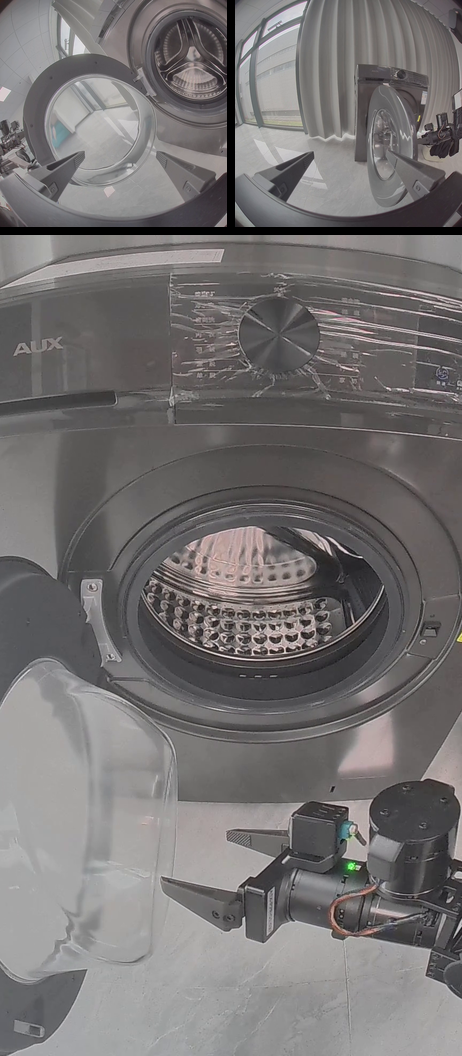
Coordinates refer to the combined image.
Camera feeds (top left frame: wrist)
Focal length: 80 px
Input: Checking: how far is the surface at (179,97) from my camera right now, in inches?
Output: About 10 in from the camera.
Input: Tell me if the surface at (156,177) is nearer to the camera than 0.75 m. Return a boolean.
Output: True
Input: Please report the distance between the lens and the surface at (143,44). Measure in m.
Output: It's 0.17 m away.
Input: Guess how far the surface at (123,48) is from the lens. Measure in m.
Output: Roughly 0.24 m.
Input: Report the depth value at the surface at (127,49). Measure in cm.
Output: Around 23 cm.
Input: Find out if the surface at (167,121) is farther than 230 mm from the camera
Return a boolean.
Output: True
